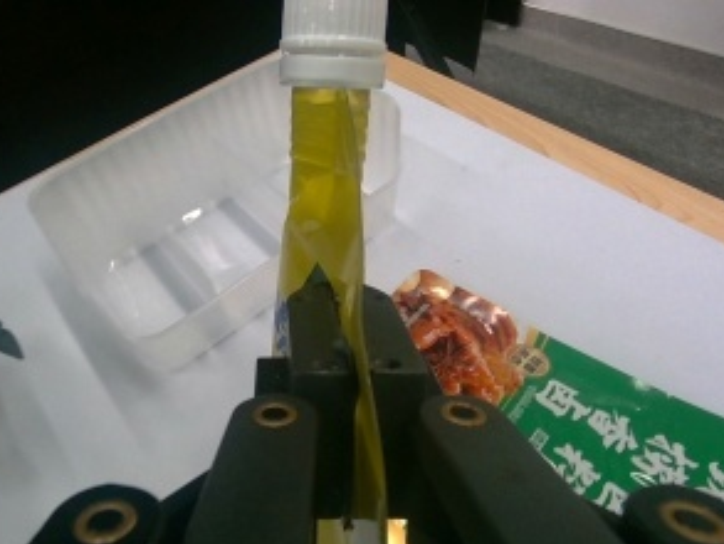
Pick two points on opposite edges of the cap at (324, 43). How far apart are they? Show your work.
True span ≈ 2.0 cm
Endpoints: (280, 41), (384, 46)
Span in pixels = sqrt((384 - 280)^2 + (46 - 41)^2) = 104 px
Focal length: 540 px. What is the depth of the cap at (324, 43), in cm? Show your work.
Distance from the camera = focal length * true span / span in pixels = 540 * 2.0 / 104 = 10.4 cm
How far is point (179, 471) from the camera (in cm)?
31.7
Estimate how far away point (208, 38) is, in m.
1.403
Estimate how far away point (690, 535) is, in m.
0.052
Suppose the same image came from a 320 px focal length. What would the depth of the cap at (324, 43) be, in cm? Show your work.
Distance from the camera = focal length * true span / span in pixels = 320 * 2.0 / 104 = 6.2 cm
